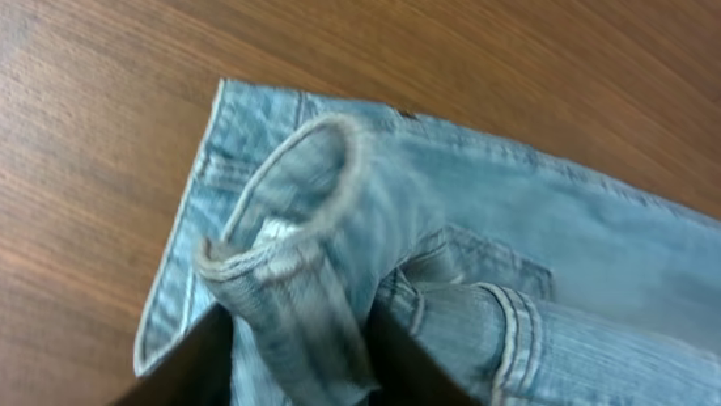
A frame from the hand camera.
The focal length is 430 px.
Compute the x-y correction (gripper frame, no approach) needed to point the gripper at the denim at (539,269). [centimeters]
Right 13 centimeters / down 8 centimeters.

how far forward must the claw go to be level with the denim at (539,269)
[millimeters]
121 millimeters.

